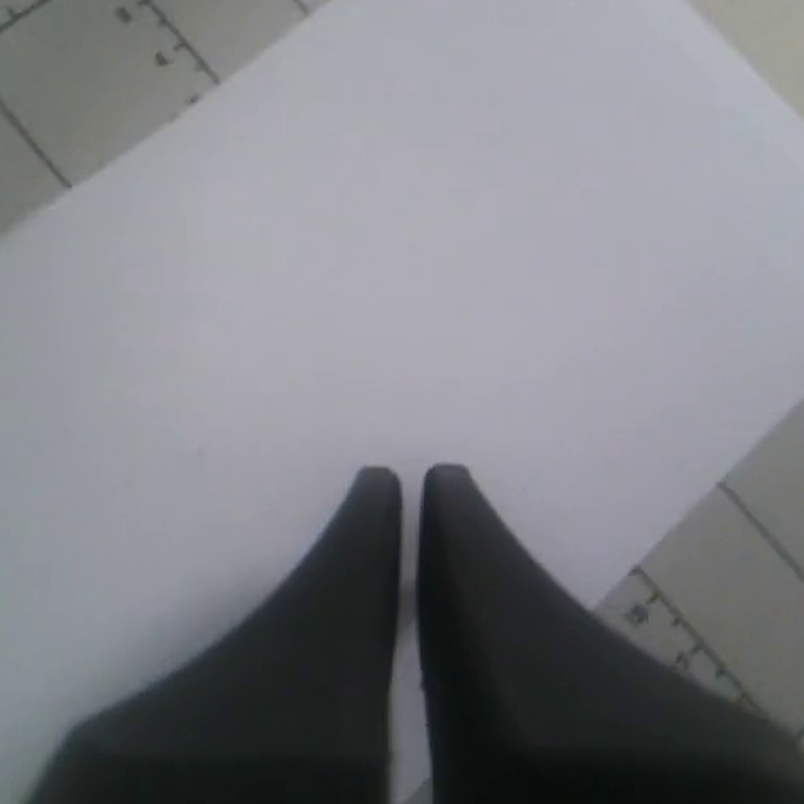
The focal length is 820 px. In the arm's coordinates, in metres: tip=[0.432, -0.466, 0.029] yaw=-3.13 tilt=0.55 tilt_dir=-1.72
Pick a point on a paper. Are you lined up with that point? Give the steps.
Paper: at (526, 242)
Where the gripper would land: (414, 575)
Gap right in the picture ≈ 0.021 m
Gap up in the picture ≈ 0.061 m
Picture right, in the arm's axes = (cos(yaw), sin(yaw)) = (cos(-3.13), sin(-3.13)) = (-1.000, -0.012)
Picture up, in the arm's axes = (-sin(yaw), cos(yaw)) = (0.012, -1.000)
Move = gap right * picture right + gap up * picture up = 0.021 * (-1.000, -0.012) + 0.061 * (0.012, -1.000) = (-0.020, -0.061) m
Goal = tip + move = (0.432, -0.466) + (-0.020, -0.061) = (0.412, -0.527) m
Length of the move = sqrt((-0.020)^2 + (-0.061)^2) = 0.064 m
Lined up (within 0.02 m)? 0.064 >= 0.02, so no
